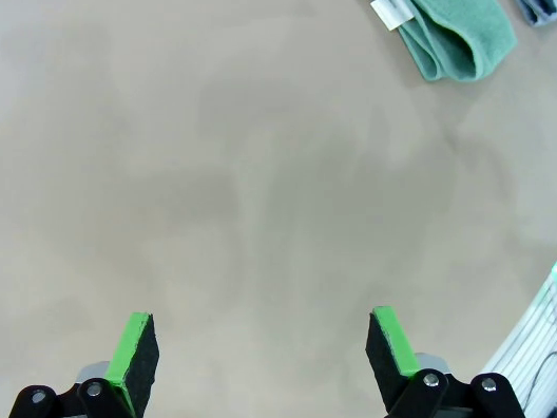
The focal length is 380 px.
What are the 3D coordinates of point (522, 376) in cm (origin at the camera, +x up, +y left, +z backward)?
(-33.0, -49.0, -60.2)

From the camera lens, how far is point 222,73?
0.848ft

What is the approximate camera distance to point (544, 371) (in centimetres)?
63.9

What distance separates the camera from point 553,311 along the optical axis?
63.7 centimetres

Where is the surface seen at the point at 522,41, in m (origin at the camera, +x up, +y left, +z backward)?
(0.222, -0.327, -0.402)

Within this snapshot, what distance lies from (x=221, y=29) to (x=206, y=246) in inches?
6.20

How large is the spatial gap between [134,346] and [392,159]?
10.25 inches

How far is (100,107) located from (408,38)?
0.892 feet

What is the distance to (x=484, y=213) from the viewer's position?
354mm

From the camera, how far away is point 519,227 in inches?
14.89

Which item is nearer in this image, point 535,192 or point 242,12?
point 242,12

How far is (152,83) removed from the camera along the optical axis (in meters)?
0.240

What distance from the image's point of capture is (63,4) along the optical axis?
21.5 cm

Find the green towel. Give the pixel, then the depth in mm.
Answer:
(443, 16), 317 mm

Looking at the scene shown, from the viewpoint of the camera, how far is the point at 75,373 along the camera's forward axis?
0.217 meters

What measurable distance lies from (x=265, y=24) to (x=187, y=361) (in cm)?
25.4

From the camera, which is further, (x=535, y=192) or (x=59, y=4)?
(x=535, y=192)

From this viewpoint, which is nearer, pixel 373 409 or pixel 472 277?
pixel 373 409
